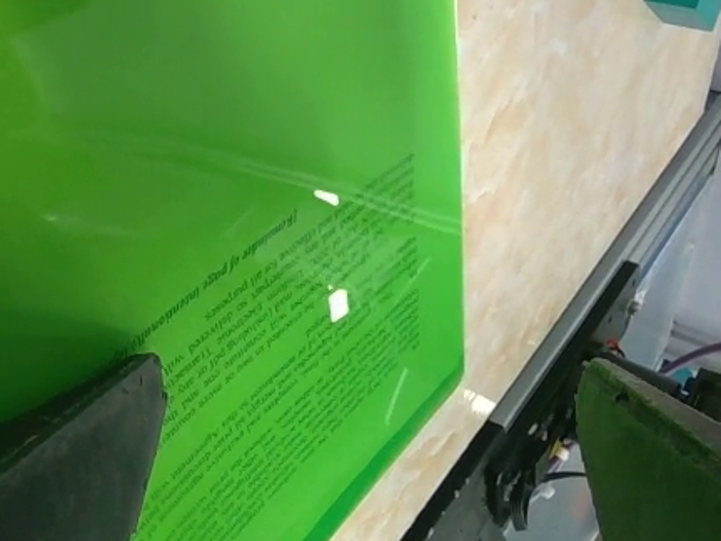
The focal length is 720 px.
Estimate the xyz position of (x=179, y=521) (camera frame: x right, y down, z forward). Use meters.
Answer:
(-0.047, 0.064, 0.183)

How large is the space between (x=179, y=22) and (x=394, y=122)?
7.9cm

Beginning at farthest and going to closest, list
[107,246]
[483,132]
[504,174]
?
[504,174] > [483,132] > [107,246]

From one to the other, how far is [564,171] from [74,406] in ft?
0.891

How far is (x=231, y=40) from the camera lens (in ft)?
0.460

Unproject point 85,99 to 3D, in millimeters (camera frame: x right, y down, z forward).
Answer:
(-46, -28, 120)

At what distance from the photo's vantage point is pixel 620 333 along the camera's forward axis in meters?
0.526

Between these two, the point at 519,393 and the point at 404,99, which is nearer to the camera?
the point at 404,99

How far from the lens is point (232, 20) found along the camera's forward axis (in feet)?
0.456

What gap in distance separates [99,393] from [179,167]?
47 mm

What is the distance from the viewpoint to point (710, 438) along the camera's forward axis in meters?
0.099

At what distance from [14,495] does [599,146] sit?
334mm

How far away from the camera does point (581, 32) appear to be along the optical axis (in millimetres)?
291

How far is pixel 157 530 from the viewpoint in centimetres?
17.8

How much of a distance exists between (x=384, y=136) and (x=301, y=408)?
8.3 centimetres

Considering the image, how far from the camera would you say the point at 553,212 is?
1.132 feet

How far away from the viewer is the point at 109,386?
123mm

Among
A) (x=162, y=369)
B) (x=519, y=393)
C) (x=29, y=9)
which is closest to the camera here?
(x=29, y=9)

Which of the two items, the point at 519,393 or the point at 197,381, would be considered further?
the point at 519,393

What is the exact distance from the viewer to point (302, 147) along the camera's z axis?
170 mm

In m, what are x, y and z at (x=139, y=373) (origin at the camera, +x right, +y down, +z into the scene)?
(-0.042, 0.020, 0.136)

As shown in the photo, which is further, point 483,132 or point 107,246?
point 483,132

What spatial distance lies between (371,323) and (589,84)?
168 mm
